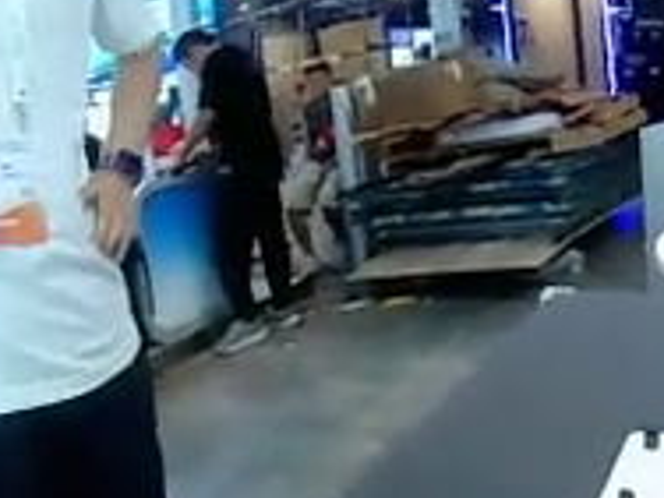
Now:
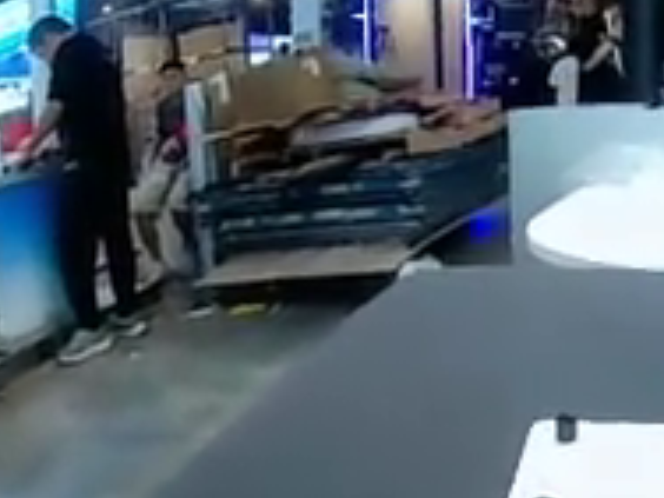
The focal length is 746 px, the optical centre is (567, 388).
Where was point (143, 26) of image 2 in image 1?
[281, 24]
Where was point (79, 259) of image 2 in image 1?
[234, 255]
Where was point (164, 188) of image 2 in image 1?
[314, 186]
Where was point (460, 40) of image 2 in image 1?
[600, 33]
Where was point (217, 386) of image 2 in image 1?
[372, 377]
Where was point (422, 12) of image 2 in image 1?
[559, 6]
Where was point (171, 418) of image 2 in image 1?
[329, 402]
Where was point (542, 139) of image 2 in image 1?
out of view
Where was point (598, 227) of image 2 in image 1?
out of view
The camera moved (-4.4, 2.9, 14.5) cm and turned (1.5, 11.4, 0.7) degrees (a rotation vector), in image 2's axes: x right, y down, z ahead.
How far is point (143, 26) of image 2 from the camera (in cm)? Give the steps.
Same point in image 1: (281, 24)
Lens distortion: too large to triangulate
Estimated depth ~ 453.5 cm
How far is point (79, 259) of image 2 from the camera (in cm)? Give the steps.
Same point in image 1: (234, 255)
Lens distortion: too large to triangulate
Estimated depth ~ 247.7 cm
